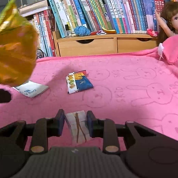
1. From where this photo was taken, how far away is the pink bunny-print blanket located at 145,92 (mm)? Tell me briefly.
Estimated at 248 mm.
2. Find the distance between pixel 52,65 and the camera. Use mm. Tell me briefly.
It's roughly 448 mm from the lens.
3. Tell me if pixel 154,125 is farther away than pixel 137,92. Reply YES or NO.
NO
